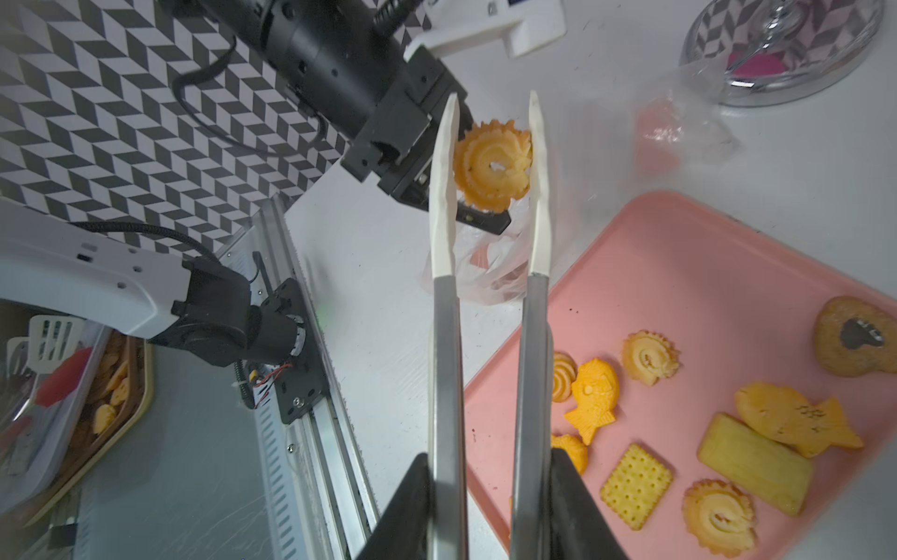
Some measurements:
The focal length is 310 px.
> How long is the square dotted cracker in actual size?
47 mm
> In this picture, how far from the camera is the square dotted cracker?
228 mm
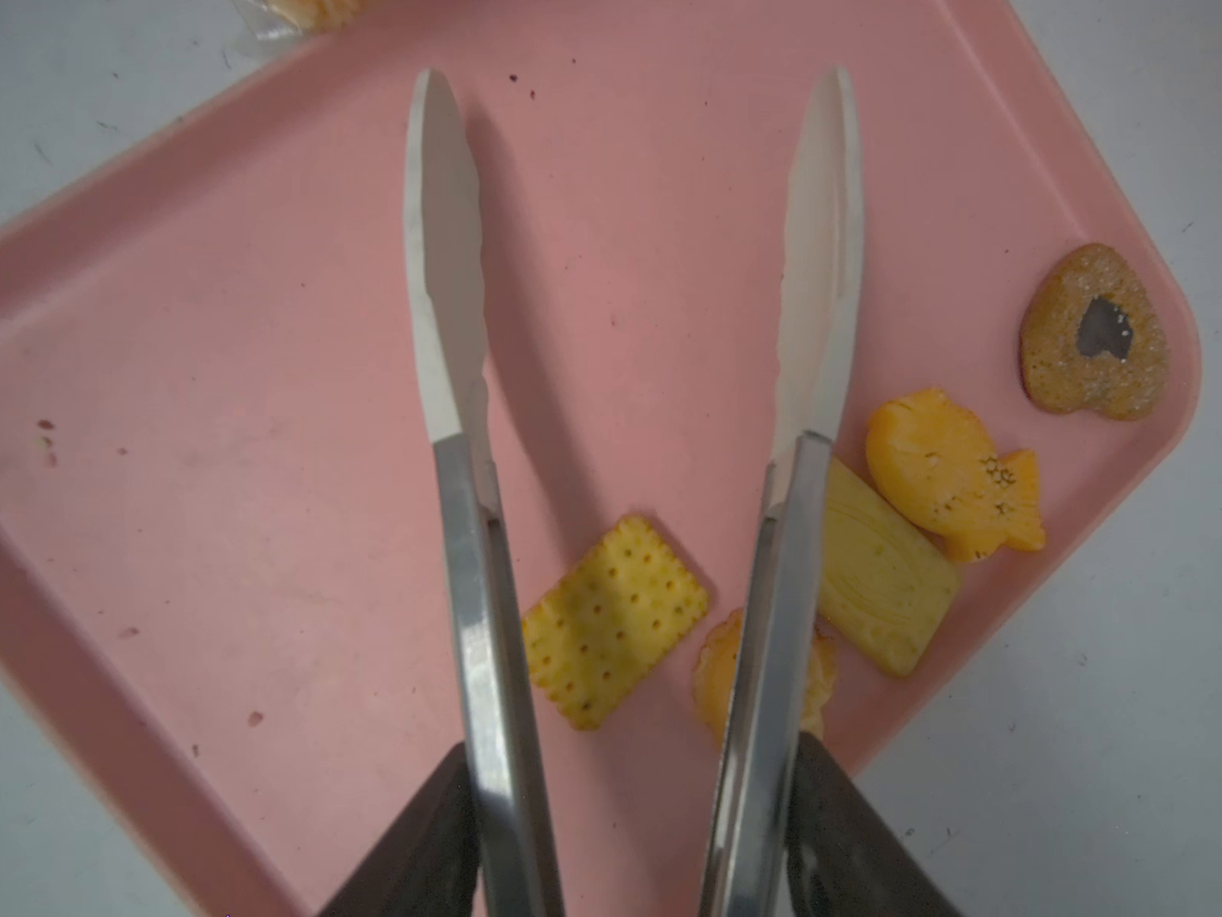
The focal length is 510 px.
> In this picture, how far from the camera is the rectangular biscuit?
176 mm
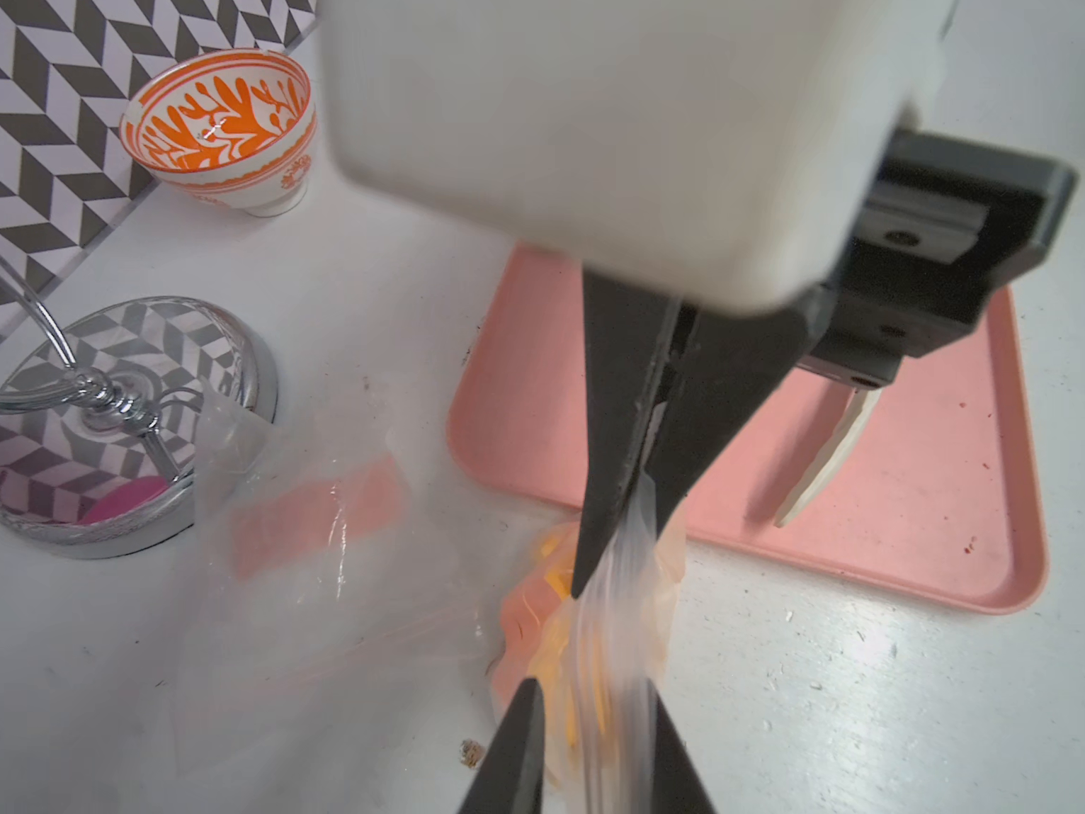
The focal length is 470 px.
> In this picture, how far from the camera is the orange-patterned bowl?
348 mm
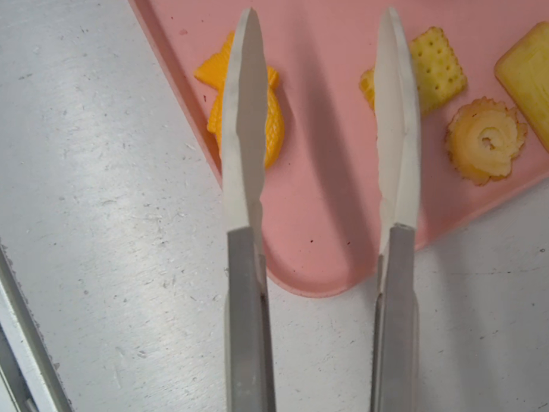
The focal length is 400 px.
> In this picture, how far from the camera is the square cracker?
206 mm
